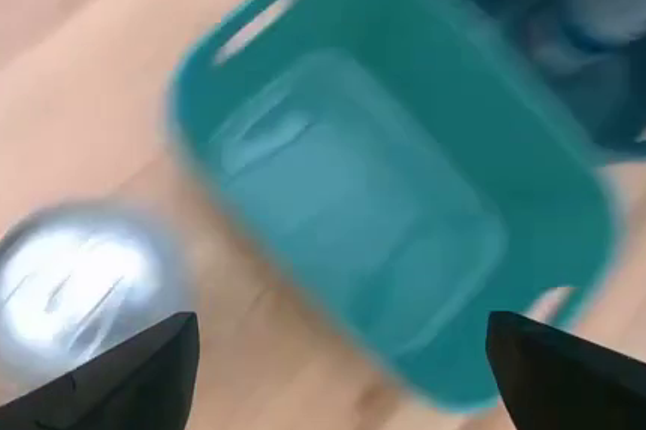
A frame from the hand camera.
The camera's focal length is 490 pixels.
Does the silver can at (81, 281) lie left or right of the jaws? Tell me briefly.
Confirmed: left.

Would a 22 millimetres advance of the TCP along its approach vector fall short of the silver can at (81, 281)? Answer yes or no.
Yes

